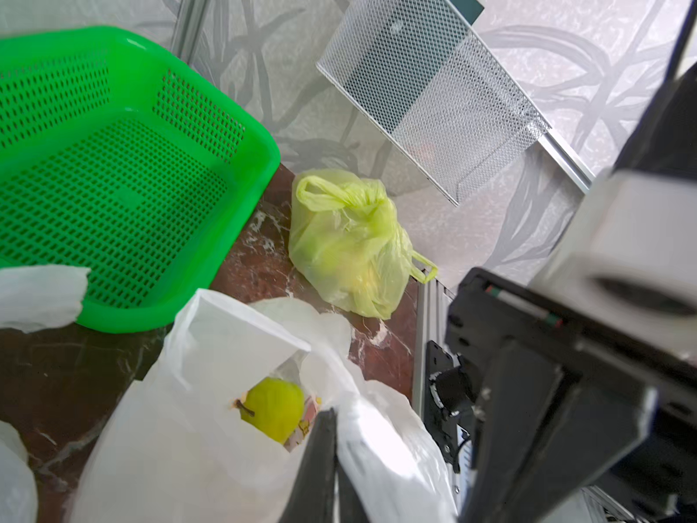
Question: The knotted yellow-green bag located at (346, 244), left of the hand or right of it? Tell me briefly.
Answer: Right, as far as I can tell.

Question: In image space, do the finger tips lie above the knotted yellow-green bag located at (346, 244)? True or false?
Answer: False.

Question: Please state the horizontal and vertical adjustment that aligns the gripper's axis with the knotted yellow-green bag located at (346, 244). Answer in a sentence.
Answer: Move 1.6 cm to the right and 9.9 cm down.

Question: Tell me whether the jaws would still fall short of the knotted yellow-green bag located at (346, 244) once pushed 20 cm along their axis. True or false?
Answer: true

